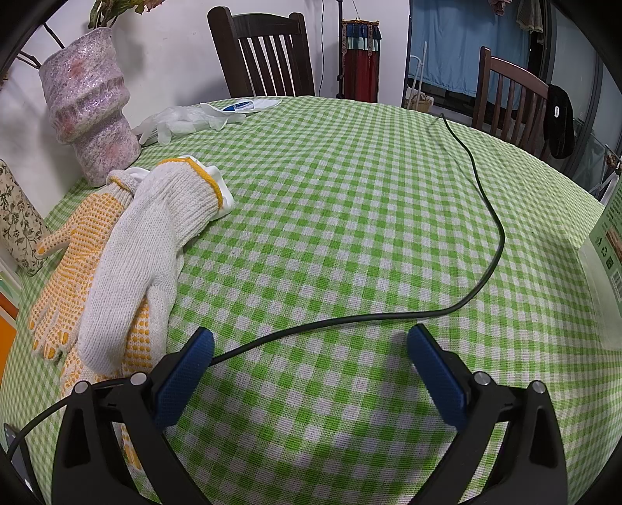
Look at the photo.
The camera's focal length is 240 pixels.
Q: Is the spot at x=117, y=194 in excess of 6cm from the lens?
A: yes
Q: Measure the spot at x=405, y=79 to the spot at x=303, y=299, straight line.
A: 173cm
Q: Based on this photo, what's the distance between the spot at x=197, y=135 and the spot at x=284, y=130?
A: 13cm
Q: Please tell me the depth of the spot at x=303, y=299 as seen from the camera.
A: 13cm
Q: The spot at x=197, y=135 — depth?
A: 28cm
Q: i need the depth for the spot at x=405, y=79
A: 115cm
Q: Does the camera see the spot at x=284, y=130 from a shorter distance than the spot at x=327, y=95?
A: yes
